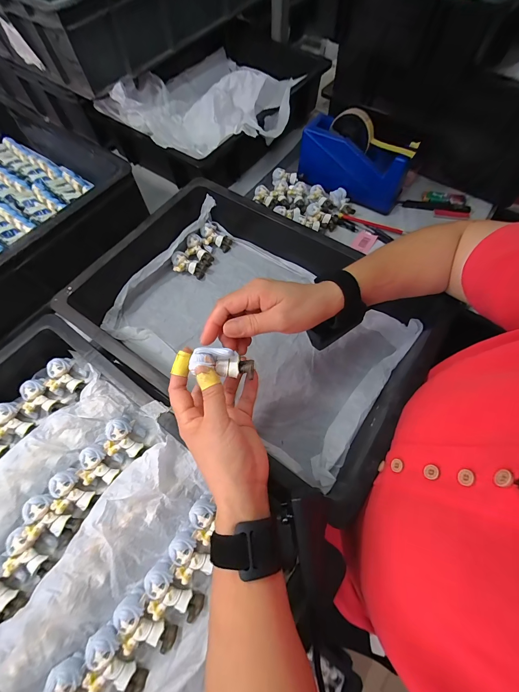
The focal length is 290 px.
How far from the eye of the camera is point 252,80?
0.514 m

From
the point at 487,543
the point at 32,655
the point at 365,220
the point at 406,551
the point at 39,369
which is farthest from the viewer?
the point at 365,220

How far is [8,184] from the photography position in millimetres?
534

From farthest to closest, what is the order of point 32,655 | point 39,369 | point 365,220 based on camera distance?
point 365,220 > point 39,369 > point 32,655

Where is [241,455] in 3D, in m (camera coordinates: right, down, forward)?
(-0.015, 0.088, 0.230)

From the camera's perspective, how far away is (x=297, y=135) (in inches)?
23.98

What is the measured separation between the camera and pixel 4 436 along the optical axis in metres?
0.356

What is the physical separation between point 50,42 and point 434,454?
0.804m

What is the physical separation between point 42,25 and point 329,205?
529 mm

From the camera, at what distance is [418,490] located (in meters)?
0.228

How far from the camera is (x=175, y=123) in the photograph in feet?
1.925

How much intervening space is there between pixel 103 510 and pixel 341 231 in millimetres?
542

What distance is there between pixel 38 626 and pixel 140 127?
756 mm

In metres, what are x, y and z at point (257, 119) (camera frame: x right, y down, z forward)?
(-0.003, -0.413, 0.522)

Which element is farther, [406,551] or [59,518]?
[59,518]

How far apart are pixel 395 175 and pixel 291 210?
17.8 centimetres

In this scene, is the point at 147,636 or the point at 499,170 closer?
the point at 147,636

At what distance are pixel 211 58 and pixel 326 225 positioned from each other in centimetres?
50.1

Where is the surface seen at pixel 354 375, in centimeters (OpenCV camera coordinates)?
(13.8, 4.2, 41.3)

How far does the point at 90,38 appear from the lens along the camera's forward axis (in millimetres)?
454

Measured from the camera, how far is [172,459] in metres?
0.322

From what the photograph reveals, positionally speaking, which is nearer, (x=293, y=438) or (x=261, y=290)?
(x=261, y=290)

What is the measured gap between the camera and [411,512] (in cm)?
22.4
